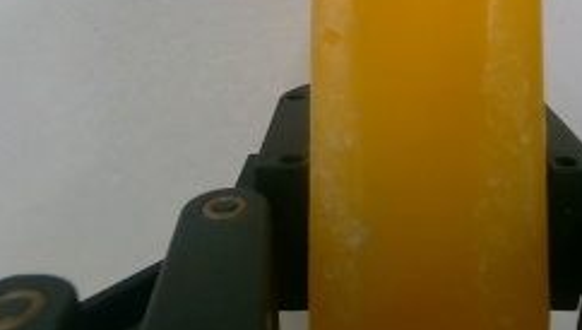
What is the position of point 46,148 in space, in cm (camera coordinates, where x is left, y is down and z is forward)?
(5.9, -0.4, 13.9)

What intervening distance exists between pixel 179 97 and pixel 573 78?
0.329 ft

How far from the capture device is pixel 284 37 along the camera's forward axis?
0.133 m

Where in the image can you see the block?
(424, 32)

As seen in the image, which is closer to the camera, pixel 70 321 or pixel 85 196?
pixel 70 321

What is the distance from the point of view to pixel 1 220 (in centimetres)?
14.0

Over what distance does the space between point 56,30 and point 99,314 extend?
0.090m

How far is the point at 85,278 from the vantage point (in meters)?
0.137

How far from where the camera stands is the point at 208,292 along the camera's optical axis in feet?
0.212

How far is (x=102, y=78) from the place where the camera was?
138 mm

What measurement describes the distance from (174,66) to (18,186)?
0.157 feet

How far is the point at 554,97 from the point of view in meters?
0.124

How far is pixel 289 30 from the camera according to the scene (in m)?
0.133

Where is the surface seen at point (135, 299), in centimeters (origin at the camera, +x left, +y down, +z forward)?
(2.1, 1.9, 7.7)

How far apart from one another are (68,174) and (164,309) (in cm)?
8.6

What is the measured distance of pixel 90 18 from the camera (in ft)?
0.454
